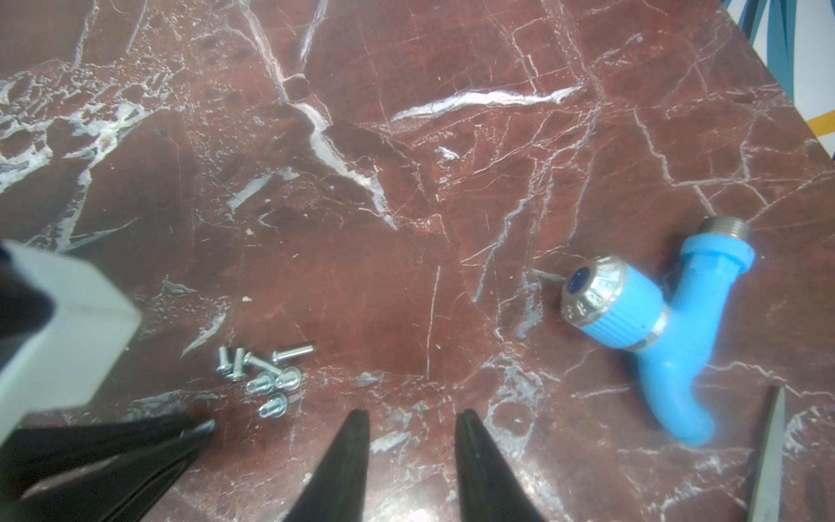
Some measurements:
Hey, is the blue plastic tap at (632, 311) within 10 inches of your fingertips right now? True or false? true
